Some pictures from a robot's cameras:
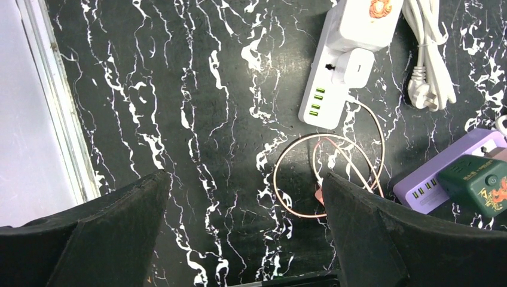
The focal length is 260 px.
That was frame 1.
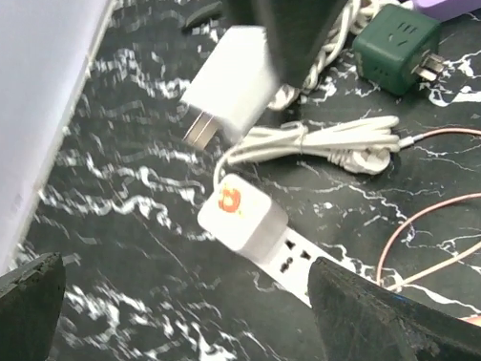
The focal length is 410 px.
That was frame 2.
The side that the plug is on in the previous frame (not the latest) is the right.
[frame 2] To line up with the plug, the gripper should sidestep right.
